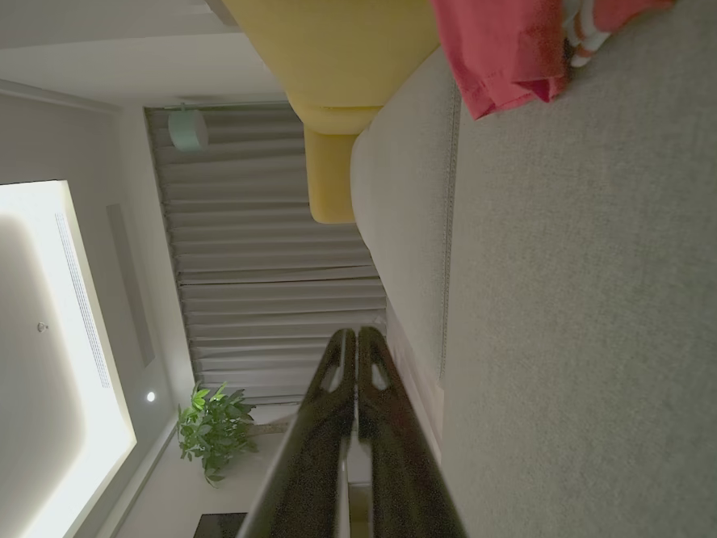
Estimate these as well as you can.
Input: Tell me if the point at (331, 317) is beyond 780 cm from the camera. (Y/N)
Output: N
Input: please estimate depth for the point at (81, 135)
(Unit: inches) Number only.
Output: 118.2
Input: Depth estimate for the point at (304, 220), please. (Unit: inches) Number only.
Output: 148.7
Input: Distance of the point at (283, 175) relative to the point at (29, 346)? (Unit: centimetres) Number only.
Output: 231.4
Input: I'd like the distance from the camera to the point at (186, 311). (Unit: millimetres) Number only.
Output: 3947
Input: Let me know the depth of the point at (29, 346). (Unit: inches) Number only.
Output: 98.6
